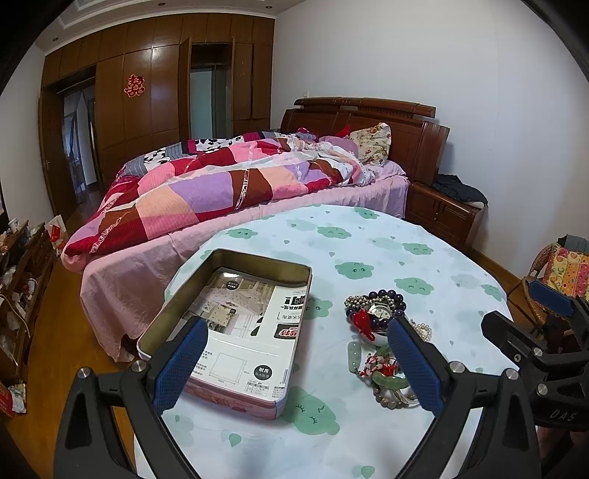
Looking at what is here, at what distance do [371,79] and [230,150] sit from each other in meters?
1.621

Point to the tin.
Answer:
(236,332)

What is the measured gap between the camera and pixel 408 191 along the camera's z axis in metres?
1.432

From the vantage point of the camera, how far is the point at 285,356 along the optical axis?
234 mm

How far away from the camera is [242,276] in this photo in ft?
1.119

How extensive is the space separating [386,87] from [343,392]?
2262mm

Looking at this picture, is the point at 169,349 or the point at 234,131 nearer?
the point at 169,349

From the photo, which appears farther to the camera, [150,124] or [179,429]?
[150,124]

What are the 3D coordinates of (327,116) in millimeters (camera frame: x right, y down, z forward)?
(320, -1423, 2021)

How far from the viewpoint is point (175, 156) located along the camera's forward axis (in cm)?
152.9

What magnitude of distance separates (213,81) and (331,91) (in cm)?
227.6

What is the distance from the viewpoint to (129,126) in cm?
198.6

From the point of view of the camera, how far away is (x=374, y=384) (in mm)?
206

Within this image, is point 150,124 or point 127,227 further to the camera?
point 150,124

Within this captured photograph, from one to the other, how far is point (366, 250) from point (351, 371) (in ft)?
0.827

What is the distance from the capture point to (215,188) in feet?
2.740

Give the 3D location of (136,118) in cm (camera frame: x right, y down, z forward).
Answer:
(-209.3, -176.0, 199.4)

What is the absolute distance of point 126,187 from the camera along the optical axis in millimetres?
978
